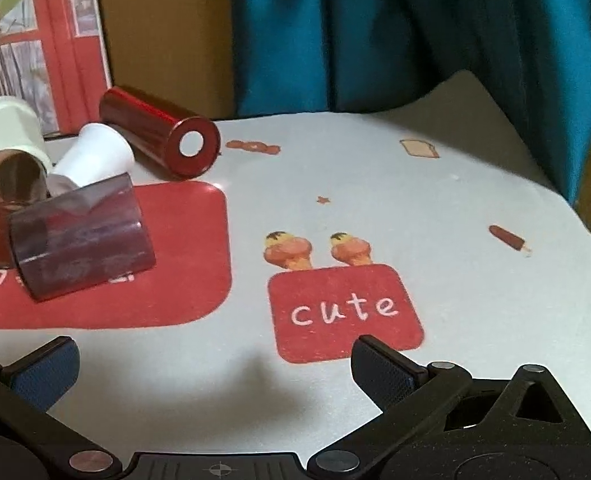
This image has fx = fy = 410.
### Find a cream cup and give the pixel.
(5, 125)

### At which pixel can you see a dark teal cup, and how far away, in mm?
I can't find the dark teal cup in this picture.

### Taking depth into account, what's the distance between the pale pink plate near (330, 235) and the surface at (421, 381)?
I can't find the pale pink plate in this picture.

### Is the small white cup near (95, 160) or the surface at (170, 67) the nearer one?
The small white cup near (95, 160).

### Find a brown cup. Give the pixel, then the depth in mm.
(5, 207), 256 mm

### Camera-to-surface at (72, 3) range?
554 mm.

